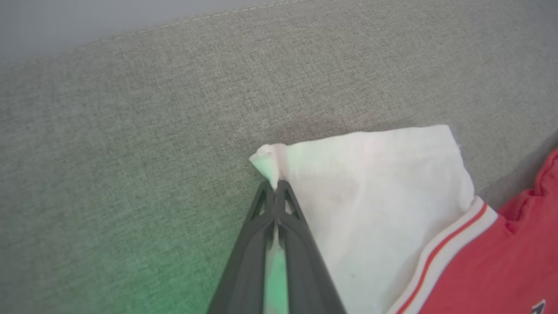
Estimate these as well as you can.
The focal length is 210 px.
Estimate depth: pixel x=403, y=298.
[A] 2 centimeters [B] 10 centimeters [C] 6 centimeters [D] 4 centimeters
Answer: B
If I'm looking through this camera, how far away is pixel x=205, y=26?
[A] 12 centimeters [B] 25 centimeters [C] 106 centimeters [D] 51 centimeters
Answer: A
Is pixel x=149, y=247 nearer the camera than pixel x=222, y=29, or is it the reverse?
[A] pixel x=149, y=247 [B] pixel x=222, y=29
Answer: A
Is pixel x=233, y=59 less than 6.3 centimeters out from the lens?
[A] No [B] Yes
Answer: A
Under 24 centimeters from the camera, pixel x=413, y=236?
[A] Yes [B] No
Answer: A
please estimate depth for pixel x=52, y=252
[A] 4 centimeters [B] 8 centimeters
Answer: B
